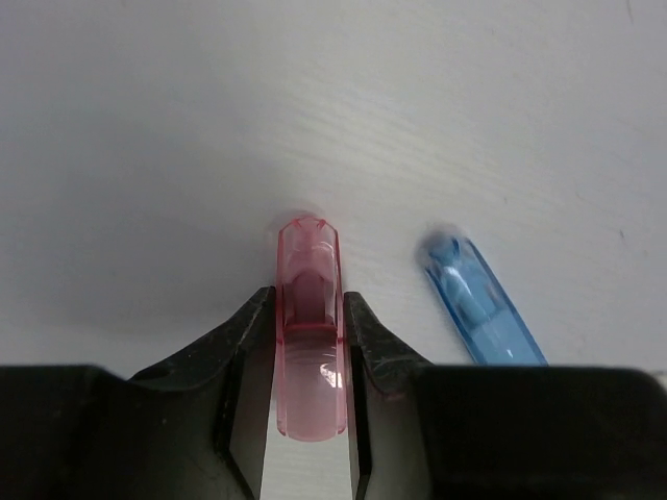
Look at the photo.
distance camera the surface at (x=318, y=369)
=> 6 inches.
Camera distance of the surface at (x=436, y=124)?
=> 6 inches.
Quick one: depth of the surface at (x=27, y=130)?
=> 5 inches.
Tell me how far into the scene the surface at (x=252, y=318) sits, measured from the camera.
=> 4 inches.
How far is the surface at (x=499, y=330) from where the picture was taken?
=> 6 inches.
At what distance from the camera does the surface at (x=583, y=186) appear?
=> 6 inches.
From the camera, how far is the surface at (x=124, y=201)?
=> 5 inches.
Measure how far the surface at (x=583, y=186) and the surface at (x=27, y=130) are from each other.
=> 8 inches.
